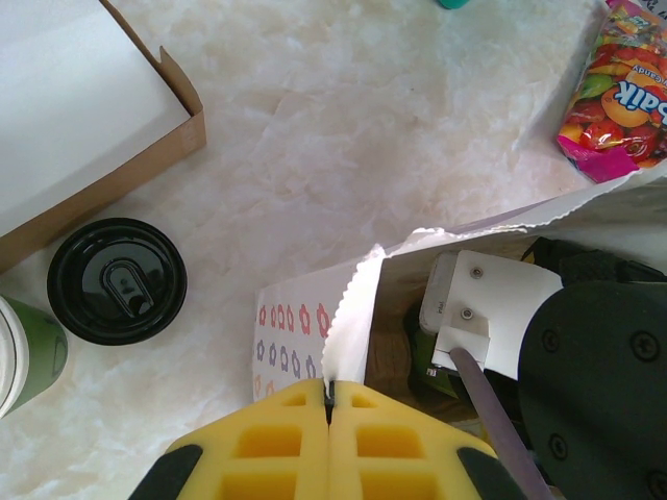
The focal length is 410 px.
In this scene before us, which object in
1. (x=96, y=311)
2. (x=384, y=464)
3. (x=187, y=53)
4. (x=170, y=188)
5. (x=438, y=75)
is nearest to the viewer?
(x=384, y=464)

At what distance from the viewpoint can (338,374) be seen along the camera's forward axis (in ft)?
0.309

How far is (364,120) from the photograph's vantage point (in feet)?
1.302

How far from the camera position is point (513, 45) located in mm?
459

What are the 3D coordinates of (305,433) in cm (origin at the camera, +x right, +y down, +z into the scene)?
(-0.4, 3.1, 6.9)

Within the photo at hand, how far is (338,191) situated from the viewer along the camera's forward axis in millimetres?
378

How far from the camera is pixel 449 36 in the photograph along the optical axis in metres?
0.439

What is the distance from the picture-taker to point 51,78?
1.013ft

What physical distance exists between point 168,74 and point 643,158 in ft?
1.512

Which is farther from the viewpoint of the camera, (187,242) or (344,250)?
(344,250)

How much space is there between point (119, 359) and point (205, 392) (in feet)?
0.230

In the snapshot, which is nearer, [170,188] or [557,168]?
[170,188]

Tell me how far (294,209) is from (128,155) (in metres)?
0.139

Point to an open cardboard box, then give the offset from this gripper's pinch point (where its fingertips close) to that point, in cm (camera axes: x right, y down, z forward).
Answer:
[94, 135], offset (-17.8, -12.4, 21.6)

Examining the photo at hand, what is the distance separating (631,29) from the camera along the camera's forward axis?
46.2 cm

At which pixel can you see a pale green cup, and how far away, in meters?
(26, 354), 0.213 meters

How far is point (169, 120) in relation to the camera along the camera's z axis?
12.85 inches

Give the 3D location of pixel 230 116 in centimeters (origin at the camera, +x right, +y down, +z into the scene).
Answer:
(-8.6, -12.3, 36.5)
